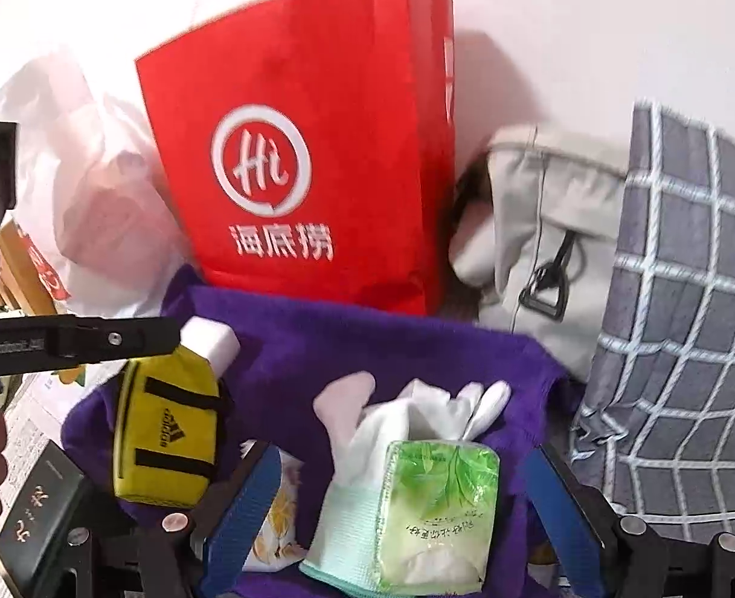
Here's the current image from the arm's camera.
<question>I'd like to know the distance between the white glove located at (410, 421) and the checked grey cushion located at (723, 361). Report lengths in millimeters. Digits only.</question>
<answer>189</answer>
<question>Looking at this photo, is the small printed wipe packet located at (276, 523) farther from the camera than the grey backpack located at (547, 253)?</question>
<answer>No.</answer>
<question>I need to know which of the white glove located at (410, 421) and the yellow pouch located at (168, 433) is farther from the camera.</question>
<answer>yellow pouch</answer>
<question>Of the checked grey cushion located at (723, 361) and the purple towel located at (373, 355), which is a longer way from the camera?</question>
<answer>purple towel</answer>
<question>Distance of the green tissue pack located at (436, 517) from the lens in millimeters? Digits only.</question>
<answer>146</answer>
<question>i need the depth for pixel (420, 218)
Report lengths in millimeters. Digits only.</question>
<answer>239</answer>
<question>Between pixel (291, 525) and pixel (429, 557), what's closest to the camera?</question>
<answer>pixel (429, 557)</answer>
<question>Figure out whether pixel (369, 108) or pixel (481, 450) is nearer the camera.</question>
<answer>pixel (481, 450)</answer>
